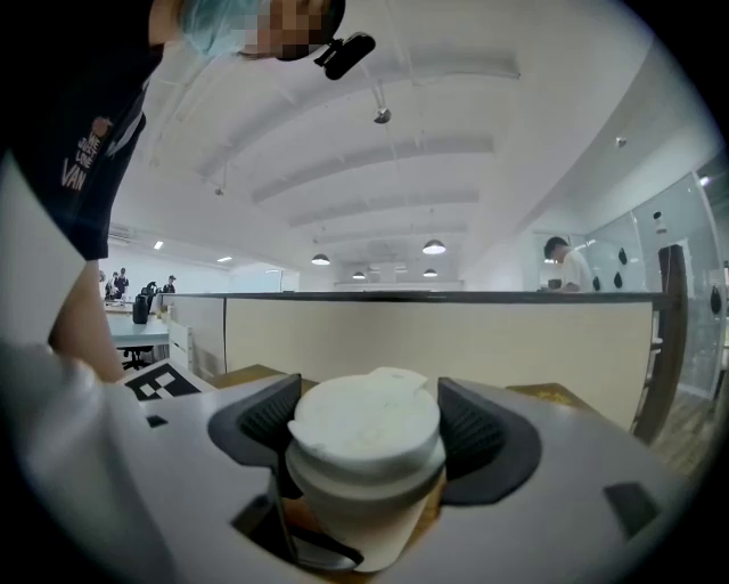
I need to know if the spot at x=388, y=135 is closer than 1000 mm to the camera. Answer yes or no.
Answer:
no
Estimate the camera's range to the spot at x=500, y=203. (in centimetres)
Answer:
242 cm
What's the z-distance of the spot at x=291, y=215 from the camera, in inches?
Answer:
175 in
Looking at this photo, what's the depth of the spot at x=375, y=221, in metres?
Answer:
4.66 m
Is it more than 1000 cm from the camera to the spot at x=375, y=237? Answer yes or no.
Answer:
no
